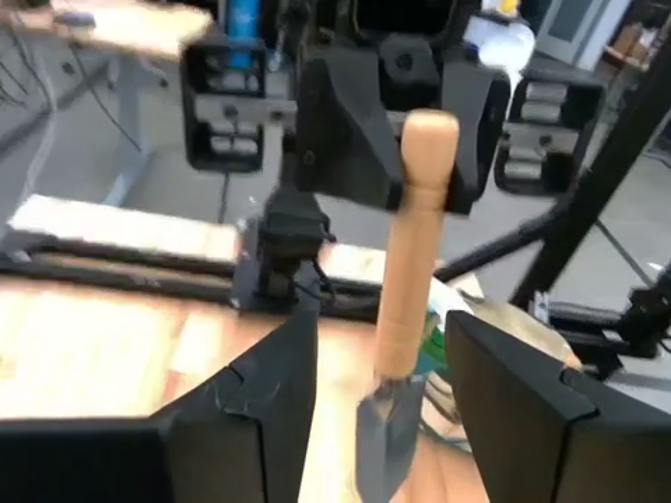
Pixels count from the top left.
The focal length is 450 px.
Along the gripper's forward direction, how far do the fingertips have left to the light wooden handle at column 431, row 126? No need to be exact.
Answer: Still 4 cm.
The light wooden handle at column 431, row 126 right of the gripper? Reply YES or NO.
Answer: YES
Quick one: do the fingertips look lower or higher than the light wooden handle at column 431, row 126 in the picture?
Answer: In the picture, the fingertips appear lower than the light wooden handle at column 431, row 126.
